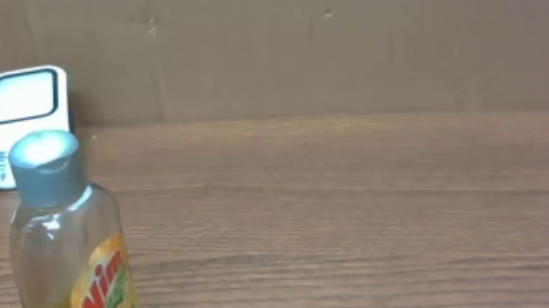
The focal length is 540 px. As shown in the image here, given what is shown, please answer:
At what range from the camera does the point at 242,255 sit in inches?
16.17

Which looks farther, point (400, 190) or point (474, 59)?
point (474, 59)

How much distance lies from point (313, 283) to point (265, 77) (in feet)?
0.971

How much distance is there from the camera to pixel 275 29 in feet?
1.938

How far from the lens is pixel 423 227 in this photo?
43.6 cm

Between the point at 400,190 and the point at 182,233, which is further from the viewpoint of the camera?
the point at 400,190

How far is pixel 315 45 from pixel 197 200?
0.227 metres

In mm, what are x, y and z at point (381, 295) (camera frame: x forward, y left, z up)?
(371, -67, -92)

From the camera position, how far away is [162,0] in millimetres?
580

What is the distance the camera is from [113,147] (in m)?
0.589

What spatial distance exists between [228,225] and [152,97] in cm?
25.3

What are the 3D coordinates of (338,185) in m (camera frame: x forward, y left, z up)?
(0.495, -0.054, -0.028)

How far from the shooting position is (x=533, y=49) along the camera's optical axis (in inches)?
23.29

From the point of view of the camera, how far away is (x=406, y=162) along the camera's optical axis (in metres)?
0.528

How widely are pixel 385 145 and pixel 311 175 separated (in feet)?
0.304

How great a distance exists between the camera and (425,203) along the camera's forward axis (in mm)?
464

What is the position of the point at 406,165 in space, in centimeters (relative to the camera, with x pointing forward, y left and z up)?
(52.1, -11.7, -1.0)

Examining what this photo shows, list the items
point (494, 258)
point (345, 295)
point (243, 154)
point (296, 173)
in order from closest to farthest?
point (345, 295) < point (494, 258) < point (296, 173) < point (243, 154)

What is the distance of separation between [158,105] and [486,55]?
35.9 cm

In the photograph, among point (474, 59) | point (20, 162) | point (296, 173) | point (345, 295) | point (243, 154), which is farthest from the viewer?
point (474, 59)

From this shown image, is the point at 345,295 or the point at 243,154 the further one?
the point at 243,154

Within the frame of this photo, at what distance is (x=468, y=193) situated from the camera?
0.474 m

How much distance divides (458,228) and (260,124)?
260 millimetres
